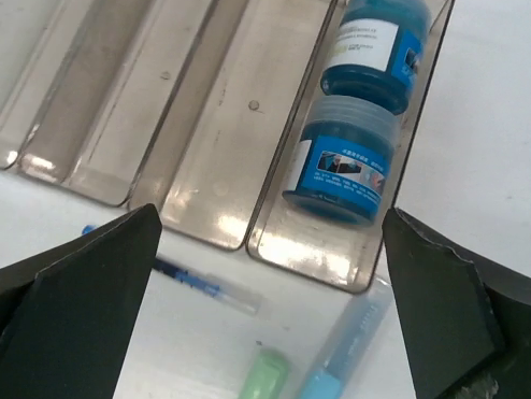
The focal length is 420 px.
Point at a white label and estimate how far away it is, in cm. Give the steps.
Position in the image: (366, 41)
Edges: (334, 43), (392, 45)
Span in the image = sqrt((392 - 334)^2 + (45 - 43)^2) = 58 px
Physical span ≈ 3.9 cm
Distance = focal length * physical span / span in the image = 420 * 3.9 / 58 = 28.2 cm
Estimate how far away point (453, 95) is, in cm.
33.9
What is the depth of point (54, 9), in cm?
36.4
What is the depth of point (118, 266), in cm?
11.6
